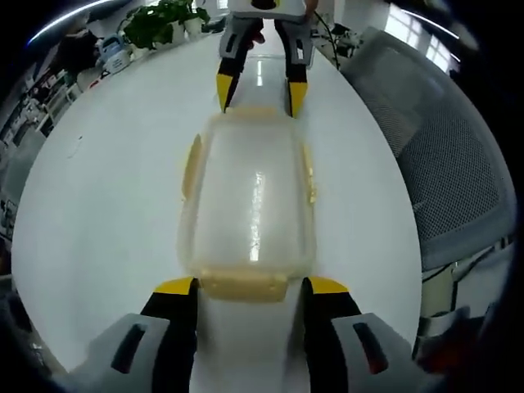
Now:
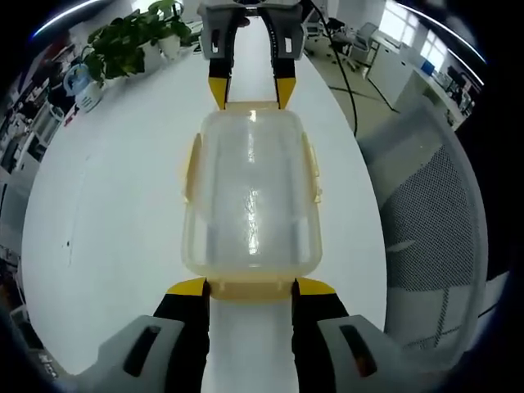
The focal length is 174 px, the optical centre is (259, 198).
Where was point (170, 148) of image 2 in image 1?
[194, 67]
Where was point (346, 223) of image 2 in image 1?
[332, 95]
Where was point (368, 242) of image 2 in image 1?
[356, 109]
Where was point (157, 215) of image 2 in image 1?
[177, 91]
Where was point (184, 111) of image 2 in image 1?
[206, 55]
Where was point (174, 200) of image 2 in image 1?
[193, 83]
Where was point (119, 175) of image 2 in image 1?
[148, 85]
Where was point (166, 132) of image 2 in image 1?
[191, 63]
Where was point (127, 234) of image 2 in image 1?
[145, 106]
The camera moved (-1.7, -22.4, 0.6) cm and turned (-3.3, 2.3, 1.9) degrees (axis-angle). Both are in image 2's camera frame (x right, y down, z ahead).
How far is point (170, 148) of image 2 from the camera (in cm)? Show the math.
Match in image 1: (194, 67)
Lens distortion: too large to triangulate
Estimated depth ≈ 26.1 cm
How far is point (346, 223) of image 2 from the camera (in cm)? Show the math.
Match in image 1: (332, 95)
Lens distortion: too large to triangulate
Estimated depth ≈ 22.1 cm
